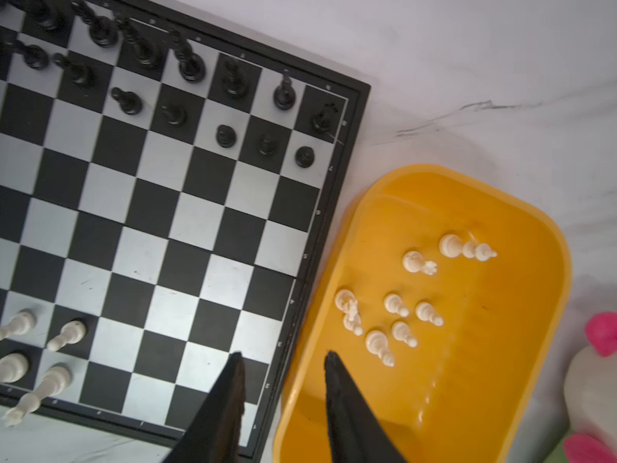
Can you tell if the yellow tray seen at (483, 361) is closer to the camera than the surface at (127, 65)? No.
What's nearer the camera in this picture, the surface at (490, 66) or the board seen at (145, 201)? The board seen at (145, 201), I think.
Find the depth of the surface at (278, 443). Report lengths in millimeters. The camera is 180 mm from the surface at (278, 443).
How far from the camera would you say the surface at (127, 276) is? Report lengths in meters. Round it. 0.19 m or so.
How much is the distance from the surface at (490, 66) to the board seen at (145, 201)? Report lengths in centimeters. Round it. Estimated: 32 cm.
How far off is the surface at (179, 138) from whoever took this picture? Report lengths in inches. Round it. Close to 8 in.
